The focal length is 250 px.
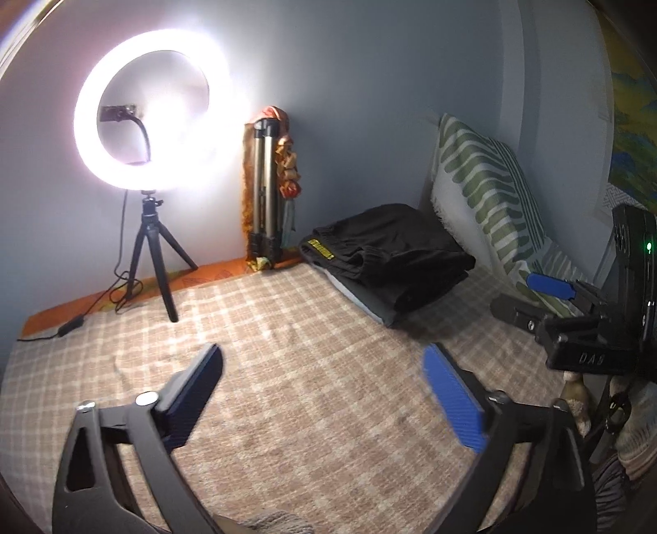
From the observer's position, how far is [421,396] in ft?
0.89

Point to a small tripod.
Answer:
(152,231)

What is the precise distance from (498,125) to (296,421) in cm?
130.6

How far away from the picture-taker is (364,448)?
21.3 cm

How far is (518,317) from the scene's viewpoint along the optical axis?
14.0 cm

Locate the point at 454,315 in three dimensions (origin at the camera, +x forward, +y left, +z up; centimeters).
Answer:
(41.3, -23.8, -7.6)

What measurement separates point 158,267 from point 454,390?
405mm

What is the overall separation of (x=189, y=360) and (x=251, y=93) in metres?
0.46

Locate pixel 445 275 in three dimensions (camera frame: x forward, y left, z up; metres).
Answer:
(0.383, -0.200, -0.004)

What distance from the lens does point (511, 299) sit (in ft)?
0.48

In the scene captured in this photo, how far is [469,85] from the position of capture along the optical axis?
621 mm

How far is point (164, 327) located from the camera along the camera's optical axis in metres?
0.33

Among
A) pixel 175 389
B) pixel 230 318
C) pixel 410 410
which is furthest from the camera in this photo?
pixel 230 318

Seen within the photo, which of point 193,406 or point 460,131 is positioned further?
point 460,131

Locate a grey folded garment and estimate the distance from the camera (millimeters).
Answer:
[361,304], 408 millimeters

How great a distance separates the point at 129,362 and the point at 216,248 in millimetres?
296

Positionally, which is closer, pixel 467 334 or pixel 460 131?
pixel 467 334

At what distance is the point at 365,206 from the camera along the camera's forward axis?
659mm

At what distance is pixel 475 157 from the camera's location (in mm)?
588

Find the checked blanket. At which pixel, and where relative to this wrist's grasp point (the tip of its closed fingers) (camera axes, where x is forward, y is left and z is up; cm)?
(288, 370), offset (16.8, 4.5, -8.7)

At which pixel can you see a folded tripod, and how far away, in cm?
[265, 193], 43.4 cm
